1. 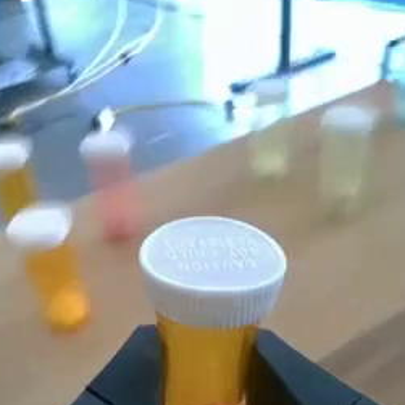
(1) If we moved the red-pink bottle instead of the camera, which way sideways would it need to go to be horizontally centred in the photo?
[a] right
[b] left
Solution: a
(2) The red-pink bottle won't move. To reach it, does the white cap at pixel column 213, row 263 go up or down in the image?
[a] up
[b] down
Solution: a
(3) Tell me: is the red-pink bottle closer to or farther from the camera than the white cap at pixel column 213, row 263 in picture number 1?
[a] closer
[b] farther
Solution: b
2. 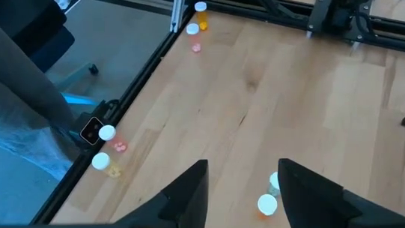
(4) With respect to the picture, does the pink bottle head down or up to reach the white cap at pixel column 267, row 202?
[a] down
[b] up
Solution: a
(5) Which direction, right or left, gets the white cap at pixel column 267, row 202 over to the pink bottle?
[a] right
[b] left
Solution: b
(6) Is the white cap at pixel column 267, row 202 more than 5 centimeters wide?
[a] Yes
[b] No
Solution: b
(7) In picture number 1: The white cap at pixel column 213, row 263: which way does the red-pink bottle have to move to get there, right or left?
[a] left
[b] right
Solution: b
